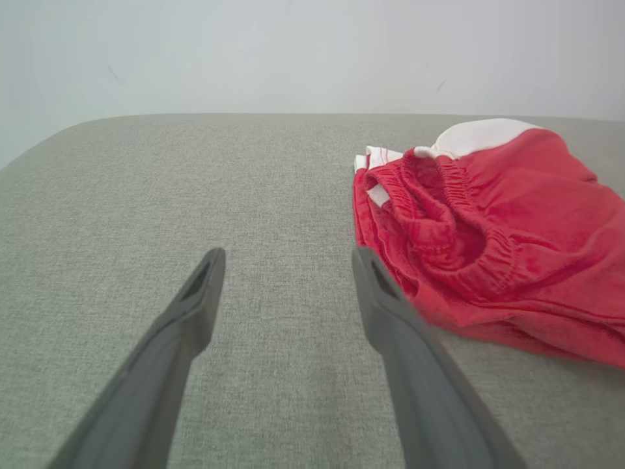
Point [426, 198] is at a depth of 200 mm.
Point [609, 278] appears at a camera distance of 161 mm.
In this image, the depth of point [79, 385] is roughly 141 mm.
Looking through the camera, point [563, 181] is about 206 mm away.
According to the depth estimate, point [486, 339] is 168 mm from the camera.
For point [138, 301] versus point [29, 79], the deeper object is point [29, 79].
